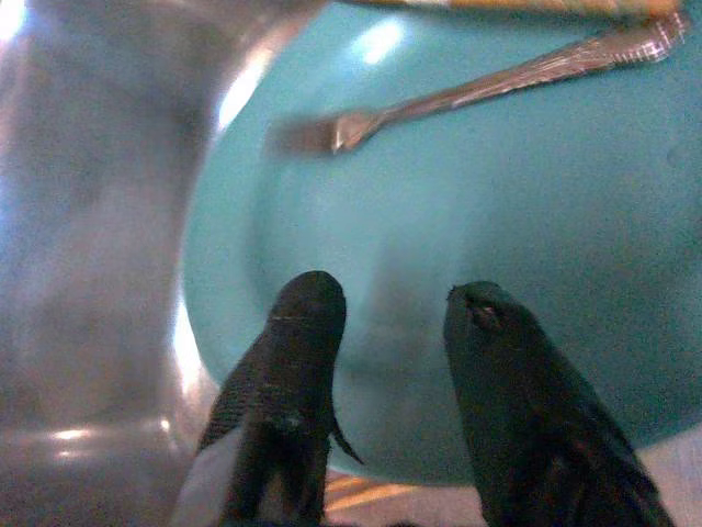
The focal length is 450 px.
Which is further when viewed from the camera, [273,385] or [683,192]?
[683,192]

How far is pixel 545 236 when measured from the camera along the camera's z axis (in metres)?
0.13

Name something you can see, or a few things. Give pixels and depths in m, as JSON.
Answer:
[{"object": "fork", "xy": [461, 92], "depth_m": 0.175}]

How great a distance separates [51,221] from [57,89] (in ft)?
0.25

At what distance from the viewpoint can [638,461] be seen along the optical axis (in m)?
0.06

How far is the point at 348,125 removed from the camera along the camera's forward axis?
0.21 metres

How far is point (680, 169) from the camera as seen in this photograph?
0.382 ft

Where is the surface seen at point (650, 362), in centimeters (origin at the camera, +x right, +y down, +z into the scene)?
(6.2, 2.0, 9.3)

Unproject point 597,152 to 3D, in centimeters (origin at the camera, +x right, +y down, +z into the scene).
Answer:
(7.3, -3.5, 13.3)

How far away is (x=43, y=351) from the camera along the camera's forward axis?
258 millimetres

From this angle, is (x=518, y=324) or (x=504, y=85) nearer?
(x=518, y=324)

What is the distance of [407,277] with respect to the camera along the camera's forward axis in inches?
6.30

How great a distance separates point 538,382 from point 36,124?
29.4 centimetres

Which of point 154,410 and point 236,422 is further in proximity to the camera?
point 154,410

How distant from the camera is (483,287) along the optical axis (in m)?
0.09

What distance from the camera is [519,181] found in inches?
5.82

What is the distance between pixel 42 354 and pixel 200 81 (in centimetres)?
19.3

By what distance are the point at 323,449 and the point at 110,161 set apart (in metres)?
0.27
